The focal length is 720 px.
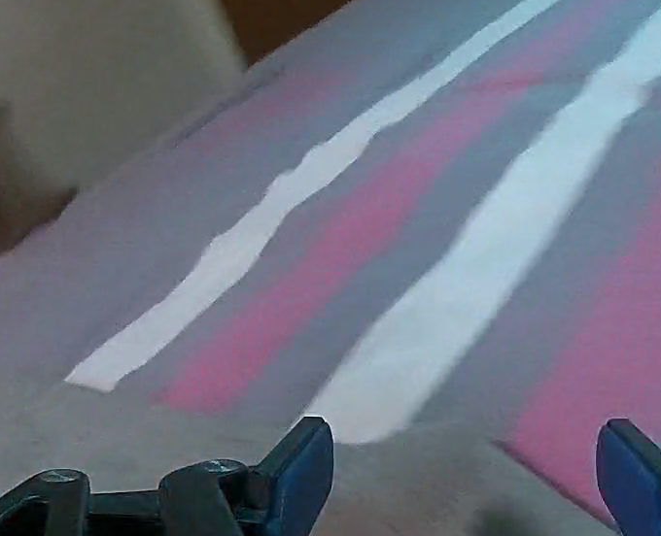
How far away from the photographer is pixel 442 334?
23.9cm

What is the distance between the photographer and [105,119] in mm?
2047

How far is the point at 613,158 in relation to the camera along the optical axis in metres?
0.279

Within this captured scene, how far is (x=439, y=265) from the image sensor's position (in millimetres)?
274

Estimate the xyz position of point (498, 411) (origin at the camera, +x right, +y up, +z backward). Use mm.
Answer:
(47, -41, -198)

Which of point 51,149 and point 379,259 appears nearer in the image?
point 379,259

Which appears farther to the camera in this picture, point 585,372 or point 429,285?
point 429,285

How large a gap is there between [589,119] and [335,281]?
14.0 centimetres

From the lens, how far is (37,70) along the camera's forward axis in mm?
1888

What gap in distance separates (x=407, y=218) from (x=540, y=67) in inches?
5.94

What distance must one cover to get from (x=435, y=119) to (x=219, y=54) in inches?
77.16

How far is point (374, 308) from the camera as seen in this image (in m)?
0.271

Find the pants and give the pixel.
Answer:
[387,521]

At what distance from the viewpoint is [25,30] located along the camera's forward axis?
184.5 cm

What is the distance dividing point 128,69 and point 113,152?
0.822 ft

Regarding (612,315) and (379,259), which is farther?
(379,259)

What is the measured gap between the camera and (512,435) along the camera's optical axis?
187 millimetres

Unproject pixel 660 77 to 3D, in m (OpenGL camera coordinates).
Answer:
(0.160, 0.095, -0.320)
